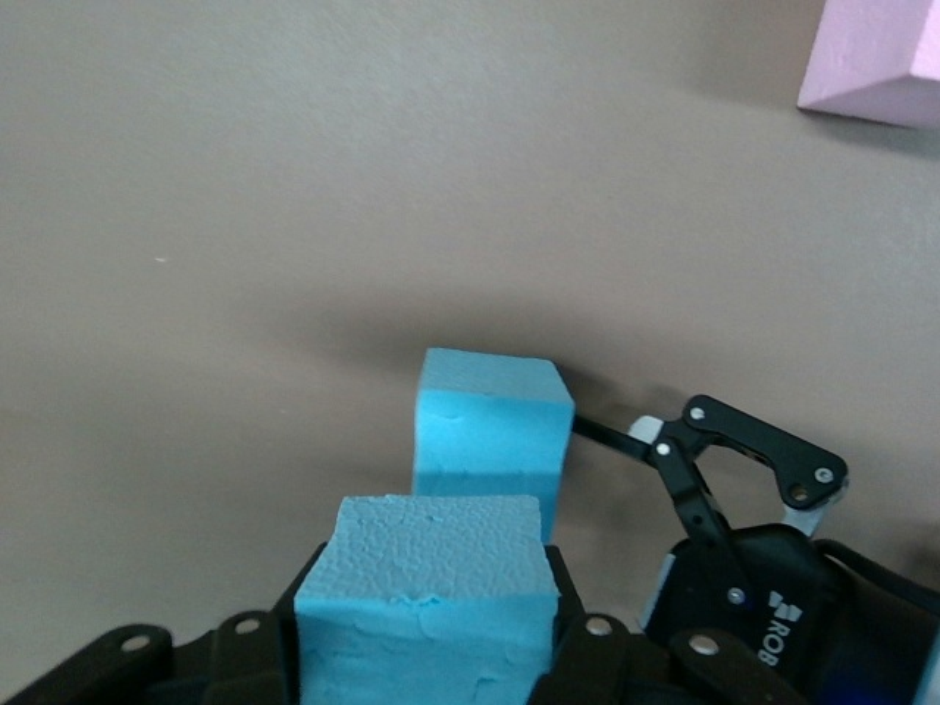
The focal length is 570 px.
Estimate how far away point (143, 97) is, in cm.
23.5
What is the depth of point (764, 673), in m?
0.098
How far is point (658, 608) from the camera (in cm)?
21.0
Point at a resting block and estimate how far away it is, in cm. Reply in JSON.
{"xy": [489, 441], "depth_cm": 21.4}
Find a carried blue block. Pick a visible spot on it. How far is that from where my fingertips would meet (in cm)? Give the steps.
Where the fingertips would meet: pixel (438, 573), depth ~ 16.4 cm
Carried blue block: pixel (426, 595), depth ~ 11.8 cm
Ahead = object depth - fingertip depth = 11.8 - 16.4 = -4.6 cm
Right of the fingertips ~ 0.0 cm
Down from the fingertips ~ -1.3 cm
Total distance = sqrt(ahead**2 + right**2 + down**2) = sqrt((-4.6)**2 + 0.0**2 + (-1.3)**2) = 4.8 cm
